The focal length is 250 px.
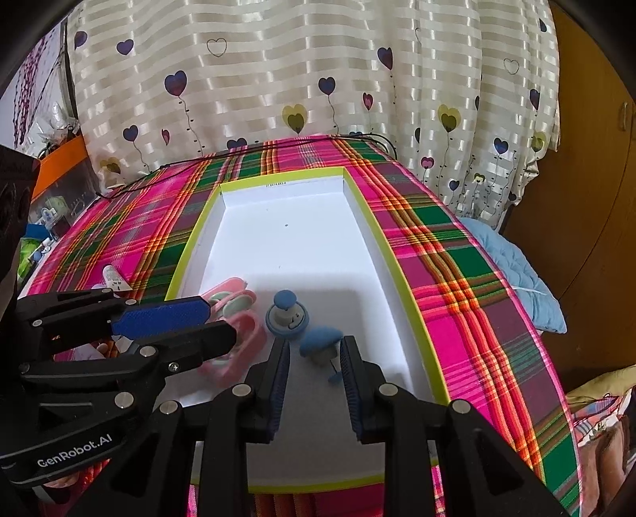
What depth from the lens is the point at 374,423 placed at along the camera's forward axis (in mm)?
68

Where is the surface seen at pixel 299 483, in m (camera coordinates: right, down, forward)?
(-0.009, 0.104, 0.093)

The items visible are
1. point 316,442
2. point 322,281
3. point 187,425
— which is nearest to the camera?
point 187,425

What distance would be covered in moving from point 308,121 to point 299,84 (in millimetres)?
98

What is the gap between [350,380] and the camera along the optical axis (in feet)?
0.291

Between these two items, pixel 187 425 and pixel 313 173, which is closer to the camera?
pixel 187 425

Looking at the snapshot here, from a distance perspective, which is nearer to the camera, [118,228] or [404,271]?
[404,271]

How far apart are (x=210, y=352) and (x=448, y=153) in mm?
715

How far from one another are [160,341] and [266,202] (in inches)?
8.65

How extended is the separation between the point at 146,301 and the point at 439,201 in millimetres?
341

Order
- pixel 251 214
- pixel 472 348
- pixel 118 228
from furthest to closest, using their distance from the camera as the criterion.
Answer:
pixel 118 228 > pixel 251 214 > pixel 472 348

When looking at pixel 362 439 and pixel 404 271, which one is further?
pixel 404 271

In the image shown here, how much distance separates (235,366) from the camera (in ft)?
0.417

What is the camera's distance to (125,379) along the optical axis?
0.205 ft

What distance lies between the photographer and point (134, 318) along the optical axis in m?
0.103

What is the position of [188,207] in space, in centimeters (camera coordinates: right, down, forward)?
(-18.0, -10.2, 30.0)

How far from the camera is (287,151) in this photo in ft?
1.394

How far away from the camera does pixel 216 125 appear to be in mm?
455

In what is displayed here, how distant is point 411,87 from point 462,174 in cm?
31.0

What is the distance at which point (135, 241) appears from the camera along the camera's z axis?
0.848 ft

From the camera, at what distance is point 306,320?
0.481ft

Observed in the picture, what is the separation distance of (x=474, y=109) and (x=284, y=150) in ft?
1.677

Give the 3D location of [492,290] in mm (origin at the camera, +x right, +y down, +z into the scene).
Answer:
(148, 9, 165)
